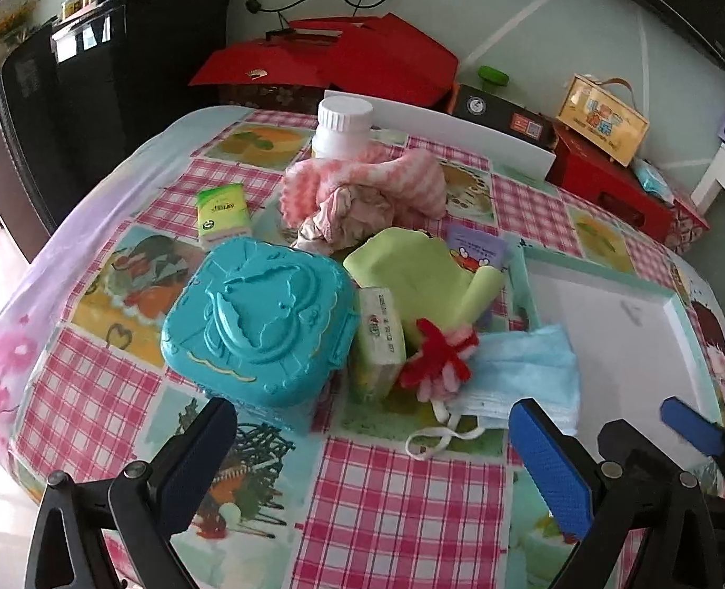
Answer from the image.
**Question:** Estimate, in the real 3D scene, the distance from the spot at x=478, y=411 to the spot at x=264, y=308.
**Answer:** Roughly 12.8cm.

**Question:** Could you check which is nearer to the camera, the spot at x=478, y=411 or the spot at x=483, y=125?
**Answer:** It looks like the spot at x=478, y=411 is nearer.

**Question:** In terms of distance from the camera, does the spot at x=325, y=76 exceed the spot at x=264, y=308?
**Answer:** Yes

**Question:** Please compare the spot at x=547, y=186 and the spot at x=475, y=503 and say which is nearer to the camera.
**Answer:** Looks like the spot at x=475, y=503.

